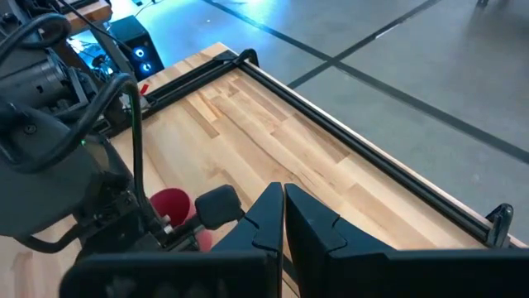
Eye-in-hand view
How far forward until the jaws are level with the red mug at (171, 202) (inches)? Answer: 10.7 in.
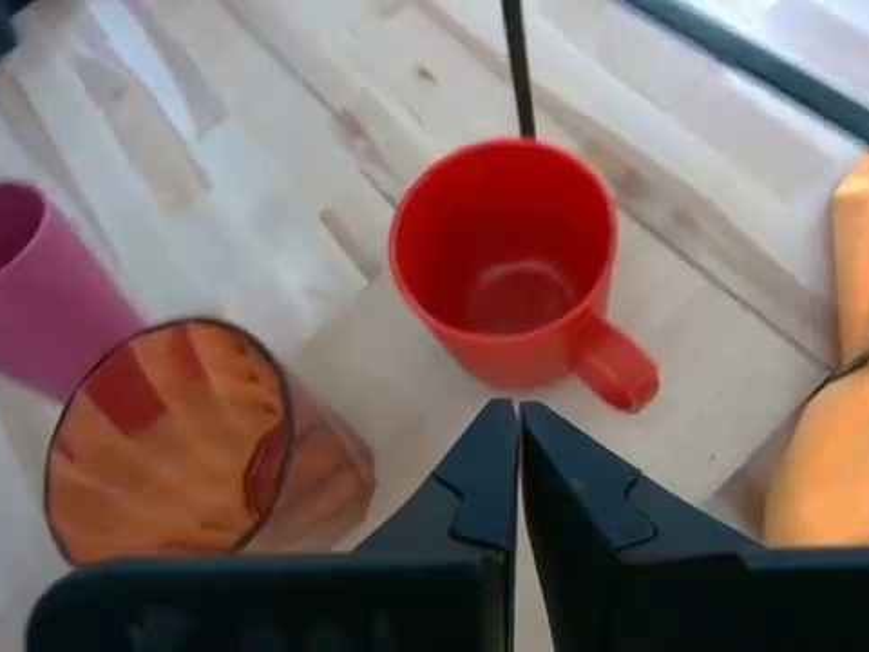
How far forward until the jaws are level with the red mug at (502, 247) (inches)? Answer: 7.6 in.
